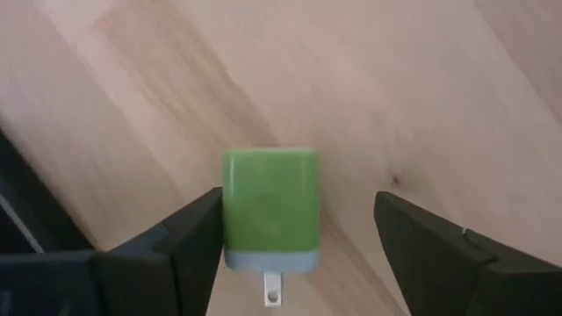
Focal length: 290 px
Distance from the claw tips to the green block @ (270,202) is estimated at 0.029 metres.
